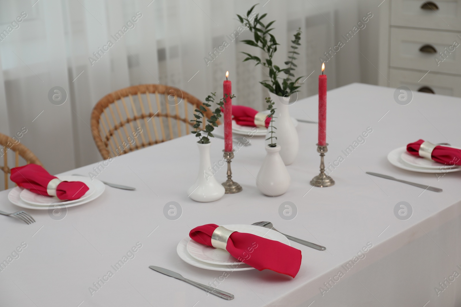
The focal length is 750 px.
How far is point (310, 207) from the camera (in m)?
1.785
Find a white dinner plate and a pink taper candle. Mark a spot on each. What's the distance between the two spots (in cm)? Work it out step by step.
White dinner plate: at (225, 255), depth ~ 154.9 cm
Pink taper candle: at (322, 108), depth ~ 181.4 cm
Difference across the image ~ 39.7 cm
Depth difference = 181.4 - 154.9 = 26.5 cm
Total distance = sqrt(difference across the image**2 + depth difference**2) = sqrt(39.7**2 + 26.5**2) = 47.7 cm
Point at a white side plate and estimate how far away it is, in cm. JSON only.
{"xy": [23, 204], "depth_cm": 183.5}
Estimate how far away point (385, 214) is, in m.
1.730
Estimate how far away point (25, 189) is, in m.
1.911
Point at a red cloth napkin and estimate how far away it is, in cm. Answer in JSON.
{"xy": [254, 250], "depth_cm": 148.5}
